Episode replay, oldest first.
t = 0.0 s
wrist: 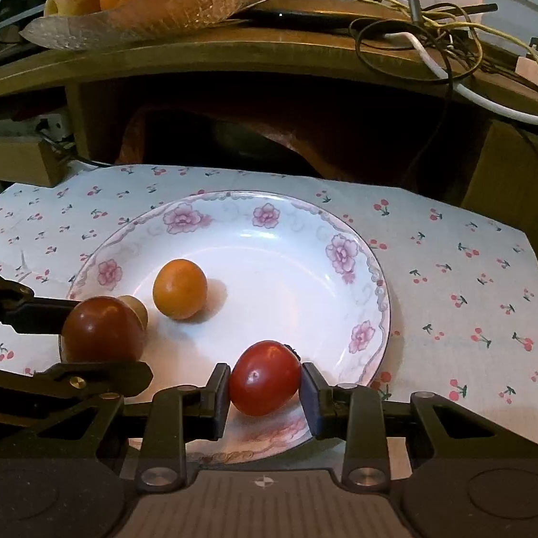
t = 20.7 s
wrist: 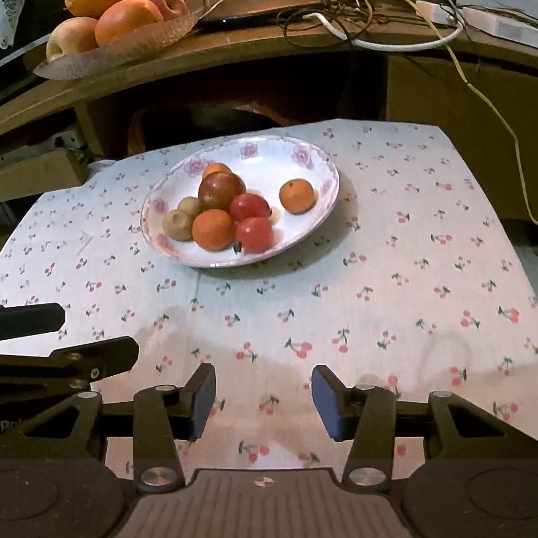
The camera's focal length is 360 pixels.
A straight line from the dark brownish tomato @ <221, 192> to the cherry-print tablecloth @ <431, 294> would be 19.1 centimetres long.
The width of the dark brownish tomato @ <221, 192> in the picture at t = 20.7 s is 4.2 centimetres.
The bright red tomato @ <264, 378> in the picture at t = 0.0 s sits 13.5 centimetres from the camera.
